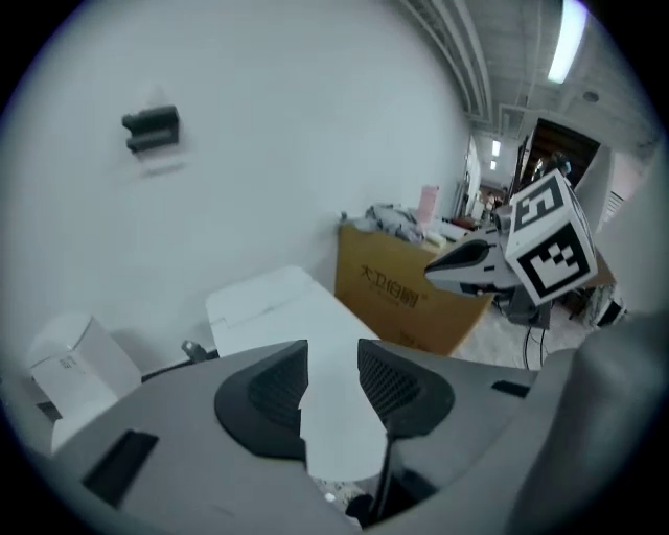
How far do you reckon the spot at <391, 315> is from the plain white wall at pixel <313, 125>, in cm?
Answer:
101.7
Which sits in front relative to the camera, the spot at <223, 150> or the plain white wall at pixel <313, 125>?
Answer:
spot at <223, 150>
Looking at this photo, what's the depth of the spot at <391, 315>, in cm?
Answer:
79.9
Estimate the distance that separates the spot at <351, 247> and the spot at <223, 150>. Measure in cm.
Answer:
75.7
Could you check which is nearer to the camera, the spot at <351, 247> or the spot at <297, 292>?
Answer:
spot at <297, 292>
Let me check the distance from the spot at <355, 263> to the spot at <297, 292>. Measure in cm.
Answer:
44.3
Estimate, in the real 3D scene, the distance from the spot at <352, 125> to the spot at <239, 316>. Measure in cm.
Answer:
104.0
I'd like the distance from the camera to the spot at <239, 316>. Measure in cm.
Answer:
45.0
